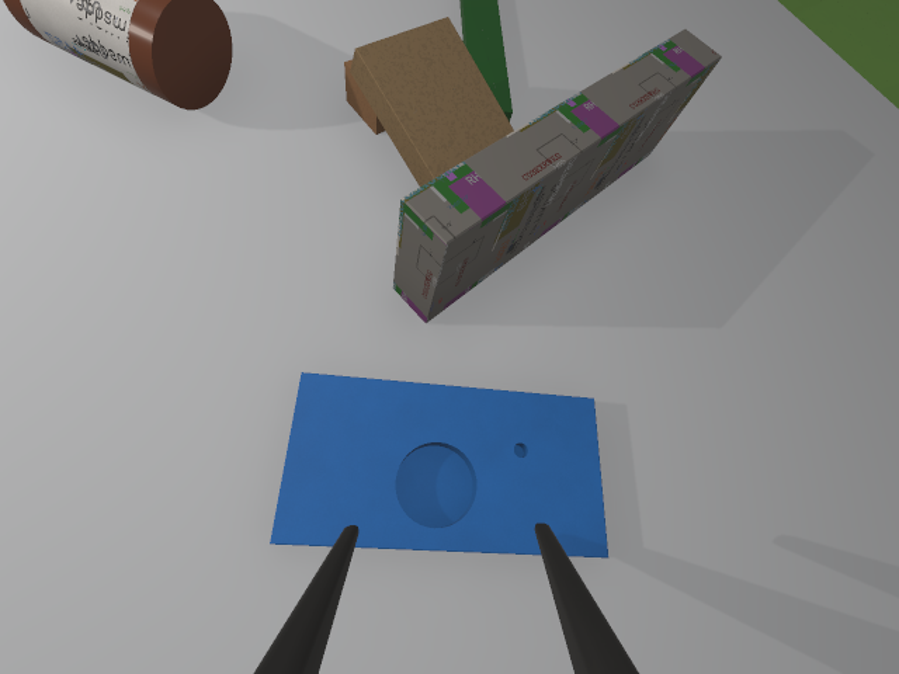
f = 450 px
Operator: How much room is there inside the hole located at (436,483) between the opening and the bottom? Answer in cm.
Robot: 1.0
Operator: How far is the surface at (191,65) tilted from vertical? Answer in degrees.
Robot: 0
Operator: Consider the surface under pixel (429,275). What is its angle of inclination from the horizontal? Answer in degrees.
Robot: 90
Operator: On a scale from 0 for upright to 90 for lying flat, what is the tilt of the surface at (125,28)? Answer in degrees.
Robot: 41
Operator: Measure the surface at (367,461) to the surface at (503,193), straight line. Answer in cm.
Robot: 14.5
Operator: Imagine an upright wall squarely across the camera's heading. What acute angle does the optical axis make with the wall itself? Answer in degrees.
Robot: 25
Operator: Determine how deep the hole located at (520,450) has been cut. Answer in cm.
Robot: 0.7
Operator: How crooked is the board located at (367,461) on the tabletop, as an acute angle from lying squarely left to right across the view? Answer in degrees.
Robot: 2
